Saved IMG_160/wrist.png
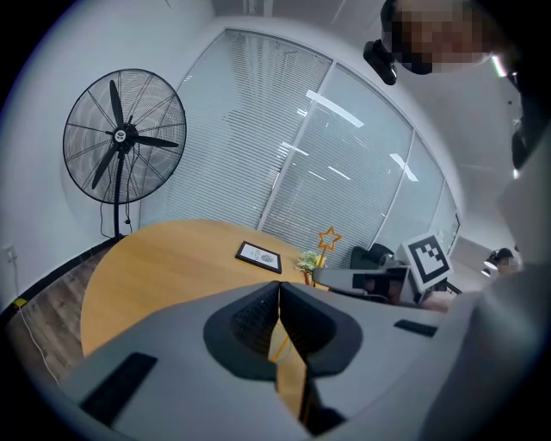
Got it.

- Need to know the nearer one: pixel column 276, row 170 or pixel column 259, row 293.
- Pixel column 259, row 293
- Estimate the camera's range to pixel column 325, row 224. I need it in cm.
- 104.1cm
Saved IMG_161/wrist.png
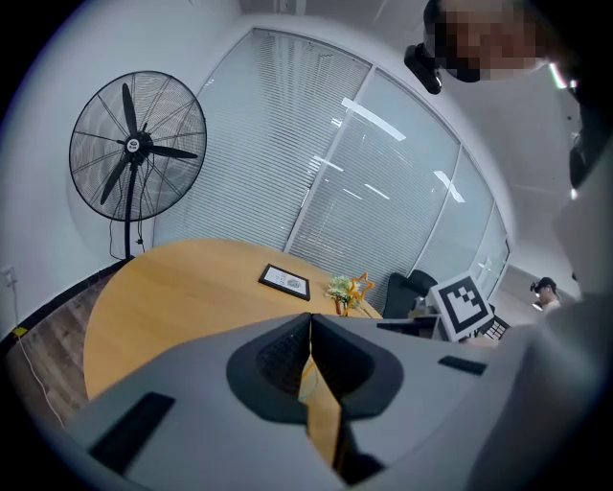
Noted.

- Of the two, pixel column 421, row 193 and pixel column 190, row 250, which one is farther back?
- Pixel column 421, row 193
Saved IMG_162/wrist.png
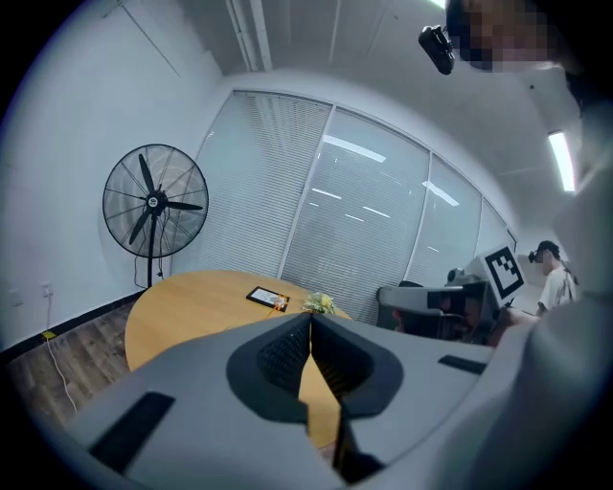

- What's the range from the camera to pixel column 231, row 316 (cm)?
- 48.7cm
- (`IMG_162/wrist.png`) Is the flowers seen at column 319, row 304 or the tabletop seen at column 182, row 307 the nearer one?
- The tabletop
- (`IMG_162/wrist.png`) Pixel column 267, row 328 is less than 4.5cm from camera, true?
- No
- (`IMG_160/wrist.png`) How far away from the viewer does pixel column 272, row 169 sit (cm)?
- 89.6cm
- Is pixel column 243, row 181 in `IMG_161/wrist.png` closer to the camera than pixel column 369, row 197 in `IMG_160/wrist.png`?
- Yes
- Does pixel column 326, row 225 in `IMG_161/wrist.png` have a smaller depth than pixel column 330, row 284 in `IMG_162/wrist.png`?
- Yes
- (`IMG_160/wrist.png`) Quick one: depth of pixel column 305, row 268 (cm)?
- 61.3cm
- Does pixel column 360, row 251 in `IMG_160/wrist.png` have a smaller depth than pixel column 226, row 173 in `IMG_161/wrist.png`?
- No
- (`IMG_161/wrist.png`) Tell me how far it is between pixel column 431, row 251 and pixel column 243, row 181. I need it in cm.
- 167.0cm
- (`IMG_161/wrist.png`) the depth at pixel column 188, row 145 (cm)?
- 56.8cm
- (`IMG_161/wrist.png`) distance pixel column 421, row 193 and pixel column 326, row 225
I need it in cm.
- 84.4cm
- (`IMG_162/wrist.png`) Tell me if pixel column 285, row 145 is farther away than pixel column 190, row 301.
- Yes
